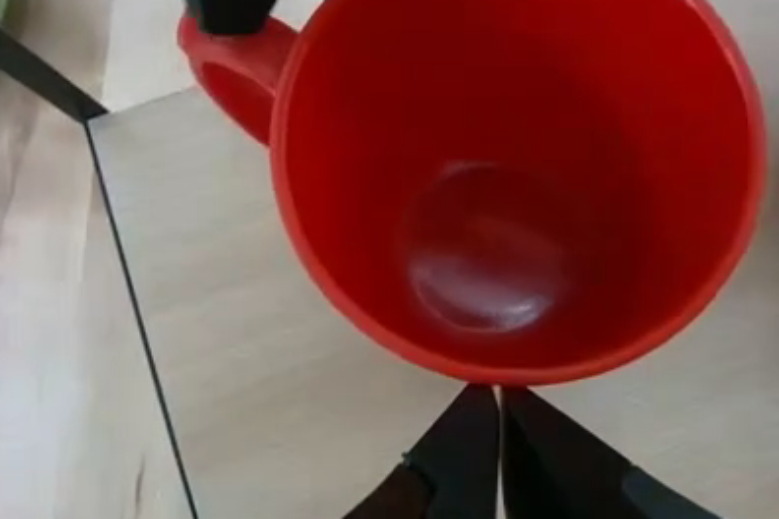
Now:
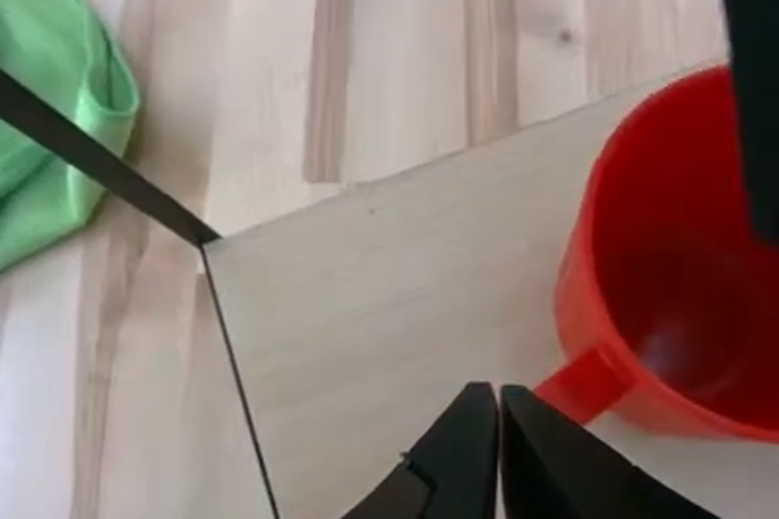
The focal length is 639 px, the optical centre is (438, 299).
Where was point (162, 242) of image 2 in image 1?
[52, 122]
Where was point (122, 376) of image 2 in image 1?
[8, 272]
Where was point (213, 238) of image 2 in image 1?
[99, 113]
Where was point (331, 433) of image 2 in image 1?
[229, 335]
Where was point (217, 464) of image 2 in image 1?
[114, 371]
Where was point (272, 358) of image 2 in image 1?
[164, 251]
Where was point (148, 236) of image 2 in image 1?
[37, 116]
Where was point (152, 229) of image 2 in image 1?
[41, 107]
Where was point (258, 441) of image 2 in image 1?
[147, 342]
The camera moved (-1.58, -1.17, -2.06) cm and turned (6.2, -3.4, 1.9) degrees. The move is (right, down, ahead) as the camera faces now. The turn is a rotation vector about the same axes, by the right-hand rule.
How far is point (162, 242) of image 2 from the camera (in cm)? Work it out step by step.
Same point in image 1: (52, 122)
Lens distortion: small
Without the rotation = (52, 122) rotated by (-6.2, 3.4, -1.9) degrees = (106, 211)
Shift in x = 106 − 162 = -56 px
Pixels from centre = 106 − 438 = -332 px
Depth = (focal length × move right − pixels from centre × move ahead) ÷ shift = (639 × (-1.58) − (-332) × (-2.06)) ÷ (-56) = (-1009.62 − 683.92) ÷ (-56) = -1693.54 ÷ (-56) = 30.2 cm
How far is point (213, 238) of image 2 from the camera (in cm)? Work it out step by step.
Same point in image 1: (99, 113)
Lens distortion: small
Without the rotation = (99, 113) rotated by (-6.2, 3.4, -1.9) degrees = (149, 200)
Shift in x = 149 − 213 = -64 px
Pixels from centre = 149 − 438 = -289 px
Depth = (focal length × move right − pixels from centre × move ahead) ÷ shift = (639 × (-1.58) − (-289) × (-2.06)) ÷ (-64) = (-1009.62 − 595.34) ÷ (-64) = -1604.96 ÷ (-64) = 25.1 cm
